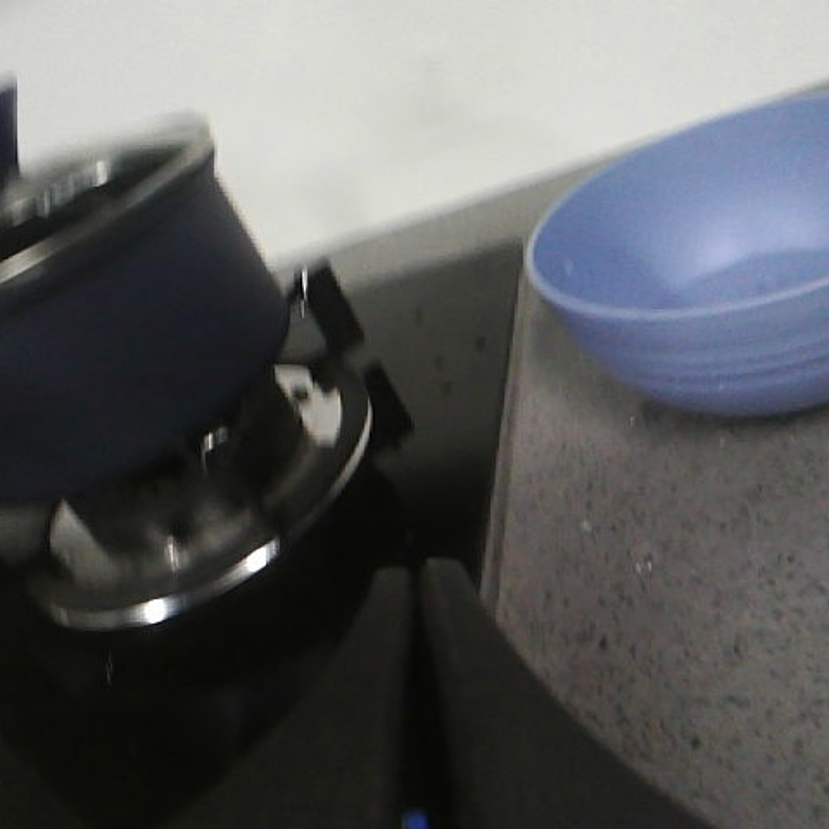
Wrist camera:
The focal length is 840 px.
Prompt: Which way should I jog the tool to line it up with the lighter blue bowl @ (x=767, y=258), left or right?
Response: Right.

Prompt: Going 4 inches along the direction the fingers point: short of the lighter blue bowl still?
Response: Yep.

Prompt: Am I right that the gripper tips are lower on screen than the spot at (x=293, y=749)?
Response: Nope.

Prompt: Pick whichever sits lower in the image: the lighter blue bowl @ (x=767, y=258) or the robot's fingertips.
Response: The robot's fingertips.

